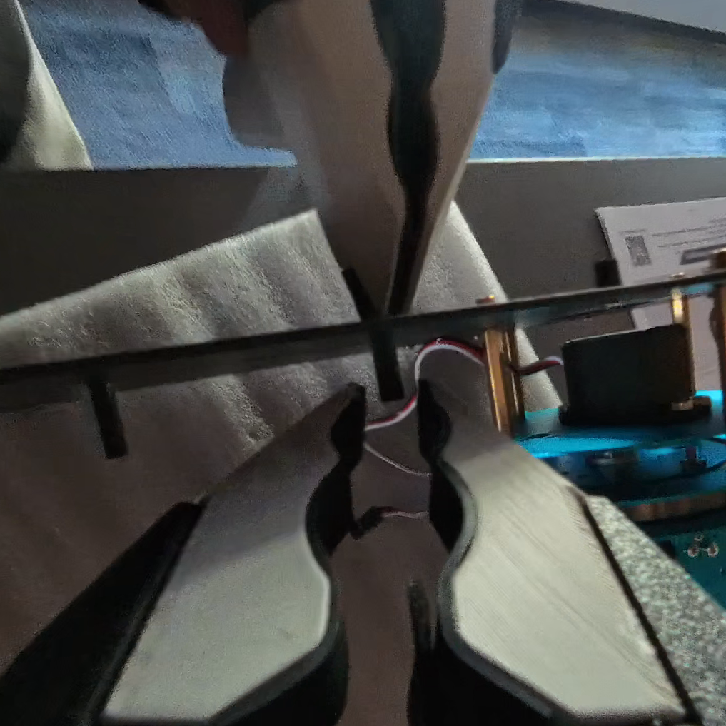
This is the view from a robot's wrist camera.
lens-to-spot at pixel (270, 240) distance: 255 mm
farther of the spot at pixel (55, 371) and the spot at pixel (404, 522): the spot at pixel (404, 522)
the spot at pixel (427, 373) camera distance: 271 mm
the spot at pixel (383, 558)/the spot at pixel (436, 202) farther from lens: the spot at pixel (383, 558)
